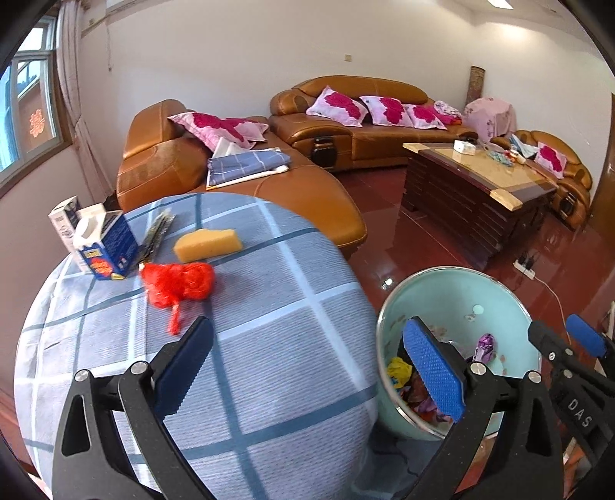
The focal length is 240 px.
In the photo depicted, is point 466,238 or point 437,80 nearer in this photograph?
point 466,238

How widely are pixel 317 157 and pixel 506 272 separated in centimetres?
150.7

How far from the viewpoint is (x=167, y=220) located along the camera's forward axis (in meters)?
0.354

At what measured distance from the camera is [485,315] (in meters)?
0.268

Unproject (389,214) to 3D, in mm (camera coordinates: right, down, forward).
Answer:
(531, -252, 1474)

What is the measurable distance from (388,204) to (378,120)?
992mm

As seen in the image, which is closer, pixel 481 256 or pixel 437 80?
pixel 481 256

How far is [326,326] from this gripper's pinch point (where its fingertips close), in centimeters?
8.4

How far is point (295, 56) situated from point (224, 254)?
2.581 meters

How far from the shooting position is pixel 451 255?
3.779 feet

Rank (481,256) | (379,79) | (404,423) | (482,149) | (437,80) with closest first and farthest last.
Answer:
(404,423) → (481,256) → (482,149) → (379,79) → (437,80)

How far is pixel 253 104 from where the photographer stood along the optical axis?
2055 millimetres

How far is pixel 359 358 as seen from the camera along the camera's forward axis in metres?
0.182

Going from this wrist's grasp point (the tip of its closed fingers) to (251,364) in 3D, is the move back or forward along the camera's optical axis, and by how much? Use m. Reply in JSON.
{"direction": "forward", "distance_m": 0.055}

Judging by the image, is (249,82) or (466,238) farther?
(249,82)

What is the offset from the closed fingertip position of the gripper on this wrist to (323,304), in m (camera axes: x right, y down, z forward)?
(0.015, 0.015, 0.095)

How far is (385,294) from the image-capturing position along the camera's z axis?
3.329 ft

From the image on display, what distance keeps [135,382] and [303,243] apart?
25.3 centimetres

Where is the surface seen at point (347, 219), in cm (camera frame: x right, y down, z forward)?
(13.8, -12.0, 82.7)

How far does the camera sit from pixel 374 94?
80.27 inches

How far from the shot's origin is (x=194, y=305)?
23.8 centimetres

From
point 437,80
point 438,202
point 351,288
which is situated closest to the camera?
point 351,288

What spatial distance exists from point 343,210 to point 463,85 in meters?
4.157

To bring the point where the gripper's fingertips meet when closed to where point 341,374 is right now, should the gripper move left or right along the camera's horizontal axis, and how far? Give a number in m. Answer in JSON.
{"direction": "right", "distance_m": 0.027}

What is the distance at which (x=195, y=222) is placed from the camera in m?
0.355

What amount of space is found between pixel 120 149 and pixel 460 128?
3.724 meters

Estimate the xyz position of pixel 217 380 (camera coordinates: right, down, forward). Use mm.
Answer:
(-78, 110, 175)
